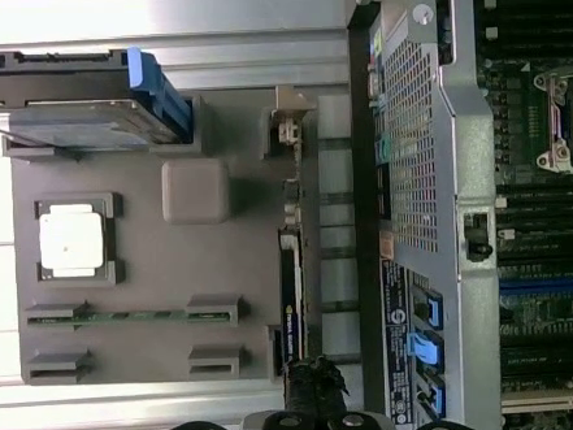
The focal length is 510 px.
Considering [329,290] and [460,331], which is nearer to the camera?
[460,331]

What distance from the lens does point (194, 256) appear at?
0.37 m

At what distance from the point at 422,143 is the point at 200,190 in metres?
0.11

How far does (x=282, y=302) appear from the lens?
29.5 centimetres

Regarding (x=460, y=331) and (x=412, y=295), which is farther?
(x=412, y=295)

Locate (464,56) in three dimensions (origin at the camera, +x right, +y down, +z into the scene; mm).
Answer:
(77, -68, 221)

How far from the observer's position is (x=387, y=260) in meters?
0.36

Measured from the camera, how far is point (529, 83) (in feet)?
1.17

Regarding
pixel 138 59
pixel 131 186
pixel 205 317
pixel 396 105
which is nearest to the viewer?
pixel 138 59

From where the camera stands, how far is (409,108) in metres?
0.27

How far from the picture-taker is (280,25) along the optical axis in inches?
14.62

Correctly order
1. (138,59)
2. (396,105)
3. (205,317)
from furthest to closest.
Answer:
1. (205,317)
2. (396,105)
3. (138,59)

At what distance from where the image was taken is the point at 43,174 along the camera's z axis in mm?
362

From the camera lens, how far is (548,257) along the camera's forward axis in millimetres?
351

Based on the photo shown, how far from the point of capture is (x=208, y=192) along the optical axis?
22.7 cm

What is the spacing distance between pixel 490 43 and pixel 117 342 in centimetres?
33.6

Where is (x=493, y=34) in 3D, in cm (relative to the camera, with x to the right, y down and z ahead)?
(13.6, -11.9, 33.8)

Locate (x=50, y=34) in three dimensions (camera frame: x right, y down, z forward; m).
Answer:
(-0.170, -0.130, 0.369)

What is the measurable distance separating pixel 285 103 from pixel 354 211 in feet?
0.48

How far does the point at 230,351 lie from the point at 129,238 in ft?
0.35

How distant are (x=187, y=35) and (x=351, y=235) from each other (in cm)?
18.7

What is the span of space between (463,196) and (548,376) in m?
0.23

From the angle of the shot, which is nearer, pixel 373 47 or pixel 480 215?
pixel 480 215
